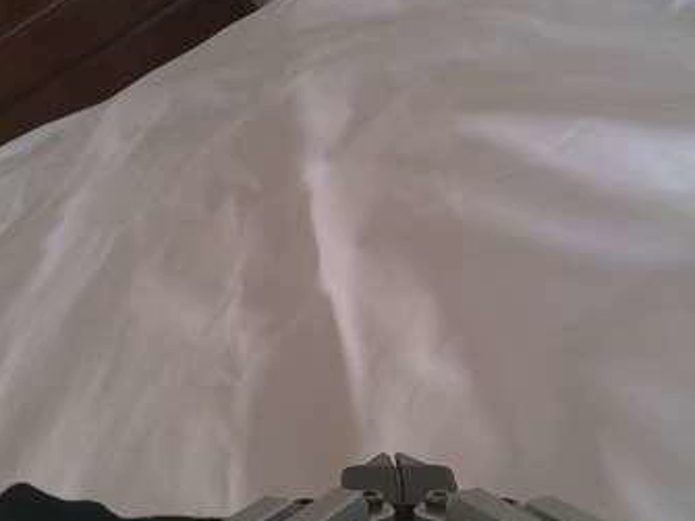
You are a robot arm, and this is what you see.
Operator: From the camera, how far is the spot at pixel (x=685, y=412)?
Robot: Around 29.1 cm.
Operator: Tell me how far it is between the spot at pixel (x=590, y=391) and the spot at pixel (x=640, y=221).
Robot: Around 10.7 cm.
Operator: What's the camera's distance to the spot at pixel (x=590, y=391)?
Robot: Around 31.8 cm.
